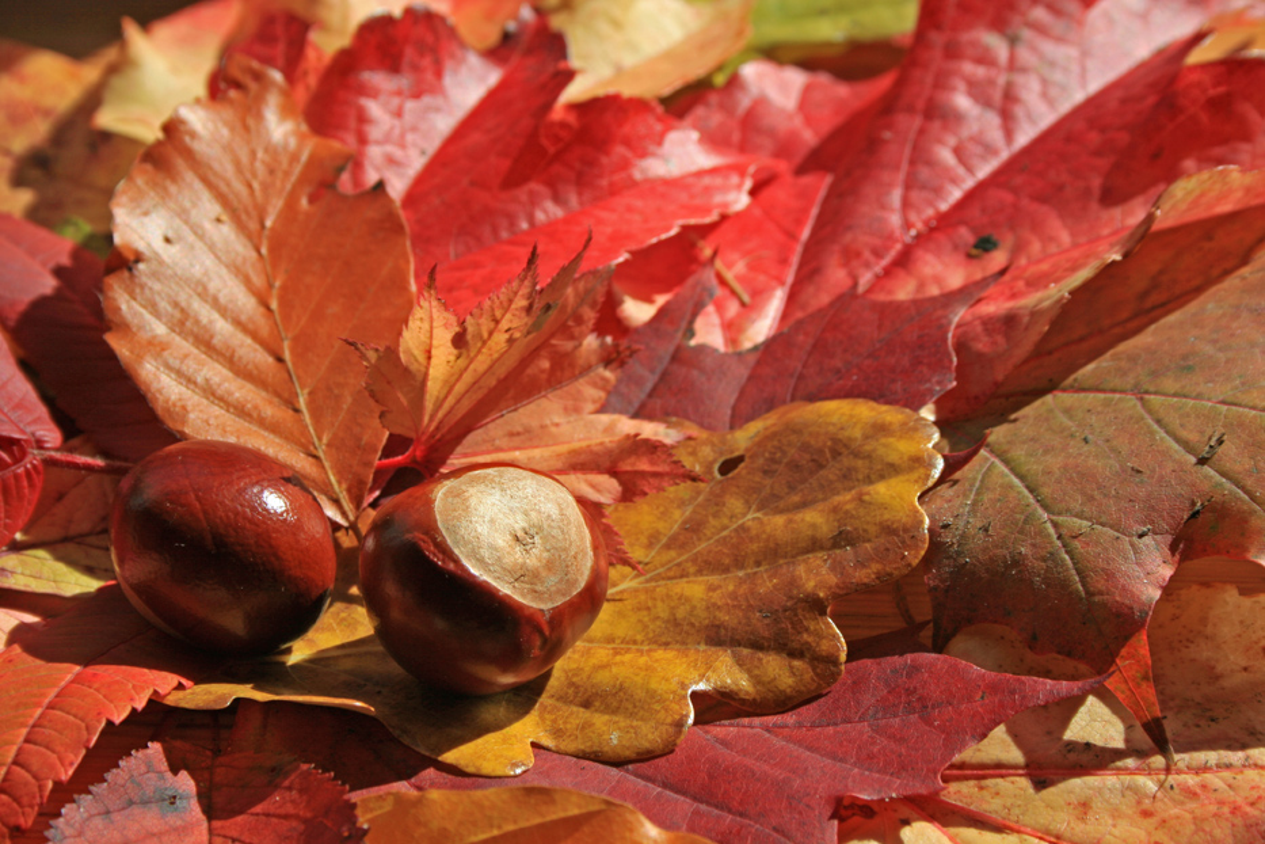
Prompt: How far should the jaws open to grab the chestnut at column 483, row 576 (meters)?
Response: That'd be about 0.031 meters.

